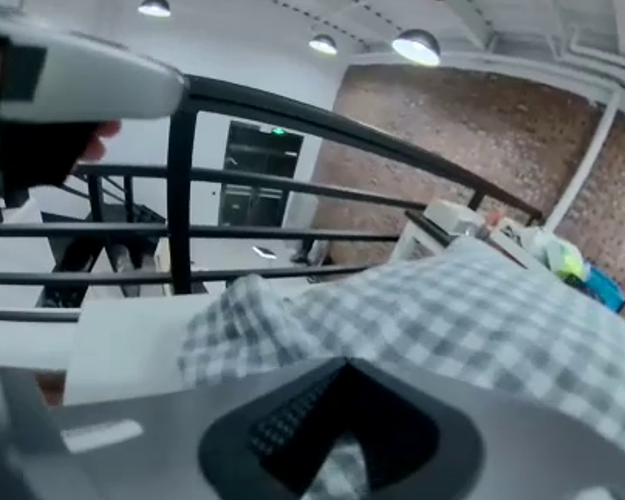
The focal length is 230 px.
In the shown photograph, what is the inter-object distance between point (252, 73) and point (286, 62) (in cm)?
83.0

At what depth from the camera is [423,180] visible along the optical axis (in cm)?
325.5

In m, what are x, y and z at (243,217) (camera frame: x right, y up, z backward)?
(-1.941, 0.904, -6.503)

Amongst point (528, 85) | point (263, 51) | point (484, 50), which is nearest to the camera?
point (528, 85)

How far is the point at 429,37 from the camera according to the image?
1572 mm

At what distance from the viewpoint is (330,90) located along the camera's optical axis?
5.391 metres

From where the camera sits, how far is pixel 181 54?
370.0 centimetres

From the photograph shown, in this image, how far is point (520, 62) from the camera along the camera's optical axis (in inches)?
62.30

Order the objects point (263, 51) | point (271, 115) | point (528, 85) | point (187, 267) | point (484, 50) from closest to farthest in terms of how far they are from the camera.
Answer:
point (271, 115)
point (187, 267)
point (528, 85)
point (484, 50)
point (263, 51)

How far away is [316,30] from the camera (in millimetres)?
4180

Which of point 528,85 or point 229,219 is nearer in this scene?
point 528,85

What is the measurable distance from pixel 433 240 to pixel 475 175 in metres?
0.583

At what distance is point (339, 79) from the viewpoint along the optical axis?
524.7 centimetres

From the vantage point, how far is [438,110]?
2925 millimetres

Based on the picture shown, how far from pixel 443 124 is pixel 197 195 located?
5464mm

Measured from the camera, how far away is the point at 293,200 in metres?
6.936

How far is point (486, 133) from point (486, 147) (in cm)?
19.7

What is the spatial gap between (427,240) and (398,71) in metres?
4.592

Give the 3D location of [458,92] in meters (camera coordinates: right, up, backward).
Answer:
(2.047, 2.318, -2.575)

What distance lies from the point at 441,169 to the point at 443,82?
3.311 m

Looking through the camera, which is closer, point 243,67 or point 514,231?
point 514,231

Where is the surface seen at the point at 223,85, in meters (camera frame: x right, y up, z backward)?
(-0.212, 0.367, -0.458)

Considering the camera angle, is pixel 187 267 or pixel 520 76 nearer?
pixel 187 267
